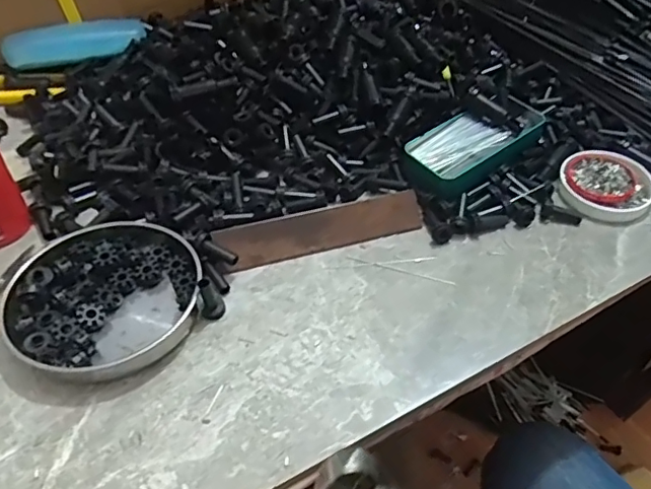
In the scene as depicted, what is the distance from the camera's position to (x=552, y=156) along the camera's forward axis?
1.909 ft

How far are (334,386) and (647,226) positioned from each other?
34.5cm

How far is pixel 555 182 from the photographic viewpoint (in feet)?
1.834

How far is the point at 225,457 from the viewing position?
38.4 cm

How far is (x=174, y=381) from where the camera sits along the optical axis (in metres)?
0.426

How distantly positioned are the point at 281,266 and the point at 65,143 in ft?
0.850

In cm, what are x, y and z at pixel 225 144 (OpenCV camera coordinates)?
(-9.8, -9.9, 58.9)

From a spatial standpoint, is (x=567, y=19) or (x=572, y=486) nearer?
(x=572, y=486)

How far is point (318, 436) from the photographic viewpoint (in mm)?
391

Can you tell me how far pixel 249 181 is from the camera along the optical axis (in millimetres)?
566

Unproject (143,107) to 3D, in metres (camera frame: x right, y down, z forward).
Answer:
(-0.179, -0.136, 0.593)

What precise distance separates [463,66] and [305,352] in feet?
1.402

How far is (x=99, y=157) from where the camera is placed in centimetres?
57.0

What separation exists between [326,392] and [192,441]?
96mm

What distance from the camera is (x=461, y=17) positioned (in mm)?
754

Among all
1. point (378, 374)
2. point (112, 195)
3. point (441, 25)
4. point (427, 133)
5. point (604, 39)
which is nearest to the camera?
point (378, 374)

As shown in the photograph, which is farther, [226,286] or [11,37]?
[11,37]

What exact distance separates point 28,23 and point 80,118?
0.706ft

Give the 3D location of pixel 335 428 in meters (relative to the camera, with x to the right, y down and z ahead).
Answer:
(0.007, 0.127, 0.394)

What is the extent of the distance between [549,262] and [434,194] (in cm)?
12.1

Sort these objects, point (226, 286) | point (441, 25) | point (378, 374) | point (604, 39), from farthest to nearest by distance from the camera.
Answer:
point (441, 25) → point (604, 39) → point (226, 286) → point (378, 374)

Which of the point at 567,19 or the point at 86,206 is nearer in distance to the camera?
the point at 86,206

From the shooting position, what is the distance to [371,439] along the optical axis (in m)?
0.395
